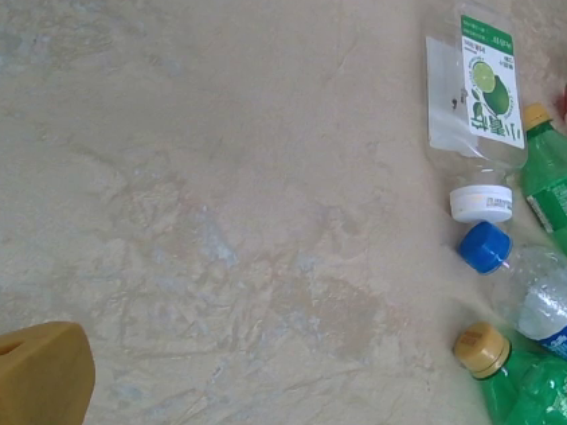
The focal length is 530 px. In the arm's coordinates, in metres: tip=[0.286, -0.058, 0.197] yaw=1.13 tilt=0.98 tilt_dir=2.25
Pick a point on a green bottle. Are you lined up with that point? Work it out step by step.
Green bottle: at (552, 420)
Going straight down, the gripper lands at: (128, 353)
Offset right in the image ≈ 0.243 m
Offset up in the image ≈ -0.036 m
Image right, in the arm's axes = (cos(yaw), sin(yaw)) = (cos(1.13), sin(1.13)) = (0.427, 0.904)
Image up, in the arm's axes = (-sin(yaw), cos(yaw)) = (-0.904, 0.427)
Move = offset right * image right + offset up * image up = 0.243 * (0.427, 0.904) + (-0.036) * (-0.904, 0.427) = (0.136, 0.204) m
Target = tip + move = (0.286, -0.058) + (0.136, 0.204) = (0.422, 0.146) m
Length of the move = sqrt(0.136^2 + 0.204^2) = 0.245 m
Lined up (within 0.02 m)? 0.245 >= 0.02, so no
